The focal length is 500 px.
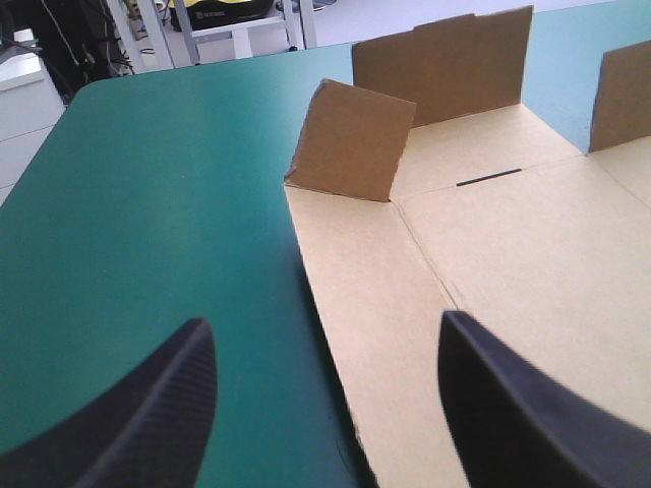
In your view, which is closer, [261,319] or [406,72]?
[261,319]

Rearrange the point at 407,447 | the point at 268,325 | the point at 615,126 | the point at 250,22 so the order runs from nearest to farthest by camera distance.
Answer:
the point at 407,447
the point at 268,325
the point at 615,126
the point at 250,22

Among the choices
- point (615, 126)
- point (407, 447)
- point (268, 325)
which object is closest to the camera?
point (407, 447)

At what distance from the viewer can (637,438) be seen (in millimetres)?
68

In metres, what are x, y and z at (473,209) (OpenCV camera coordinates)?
(0.122, -0.007, 0.404)

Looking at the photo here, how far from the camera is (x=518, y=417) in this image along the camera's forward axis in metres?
0.076

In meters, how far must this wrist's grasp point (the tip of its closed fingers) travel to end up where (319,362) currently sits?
0.199

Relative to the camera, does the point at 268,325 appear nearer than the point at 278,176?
Yes

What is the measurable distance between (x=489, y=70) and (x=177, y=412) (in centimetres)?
47.5

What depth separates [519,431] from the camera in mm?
76

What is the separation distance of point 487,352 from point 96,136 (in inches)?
22.80

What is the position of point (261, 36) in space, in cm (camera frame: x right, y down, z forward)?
(-30.2, -93.1, 256.8)

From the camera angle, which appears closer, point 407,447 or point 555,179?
point 407,447

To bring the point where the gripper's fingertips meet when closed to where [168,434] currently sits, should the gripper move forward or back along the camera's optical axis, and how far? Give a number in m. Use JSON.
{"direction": "back", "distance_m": 0.032}

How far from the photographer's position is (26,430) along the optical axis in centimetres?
29.8

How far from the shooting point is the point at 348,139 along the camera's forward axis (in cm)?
37.8

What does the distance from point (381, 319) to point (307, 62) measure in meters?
0.460

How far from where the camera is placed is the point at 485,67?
0.487 meters

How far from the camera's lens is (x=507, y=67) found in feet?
1.620

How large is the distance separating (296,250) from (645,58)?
321 millimetres

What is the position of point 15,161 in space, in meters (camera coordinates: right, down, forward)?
(-0.804, -0.152, 1.338)

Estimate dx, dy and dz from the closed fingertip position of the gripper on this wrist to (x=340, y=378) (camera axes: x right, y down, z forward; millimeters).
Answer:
(9, 59, 164)

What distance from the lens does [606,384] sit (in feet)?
0.910

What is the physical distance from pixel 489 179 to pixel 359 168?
4.74 inches

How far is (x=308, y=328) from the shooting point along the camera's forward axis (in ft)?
1.087

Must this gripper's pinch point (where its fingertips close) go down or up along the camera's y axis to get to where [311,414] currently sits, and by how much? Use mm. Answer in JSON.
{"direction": "down", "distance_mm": 79}

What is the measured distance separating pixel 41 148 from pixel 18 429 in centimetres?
36.6
